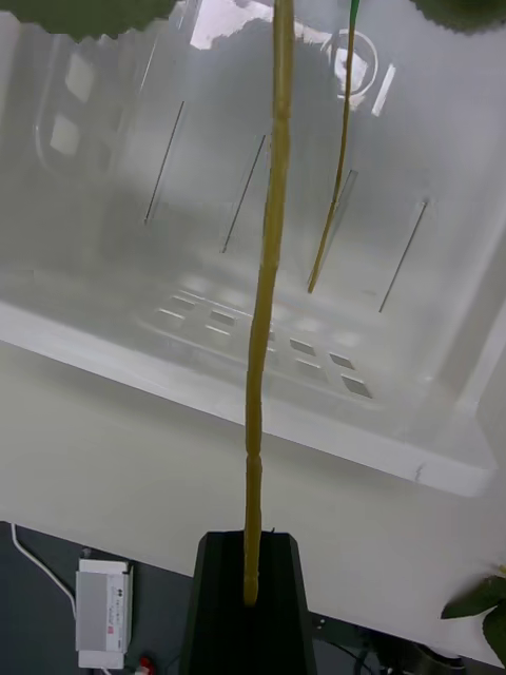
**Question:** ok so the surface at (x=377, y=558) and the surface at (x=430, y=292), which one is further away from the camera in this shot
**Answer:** surface at (x=377, y=558)

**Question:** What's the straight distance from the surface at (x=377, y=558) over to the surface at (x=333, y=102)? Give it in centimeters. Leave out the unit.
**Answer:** 32.1

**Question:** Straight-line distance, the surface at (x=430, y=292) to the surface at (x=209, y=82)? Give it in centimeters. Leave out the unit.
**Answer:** 18.5

